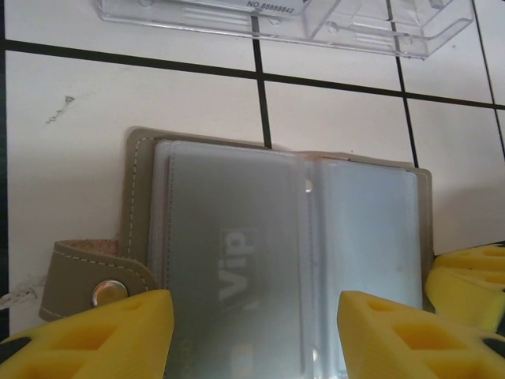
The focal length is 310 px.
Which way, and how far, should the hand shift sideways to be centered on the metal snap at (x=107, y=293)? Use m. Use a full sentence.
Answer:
To be in line with the metal snap at (x=107, y=293), the fingertips should slide 0.043 m left.
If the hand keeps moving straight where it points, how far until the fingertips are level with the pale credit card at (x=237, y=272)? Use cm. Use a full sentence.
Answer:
To be level with the pale credit card at (x=237, y=272), the gripper must still advance 2.2 cm.
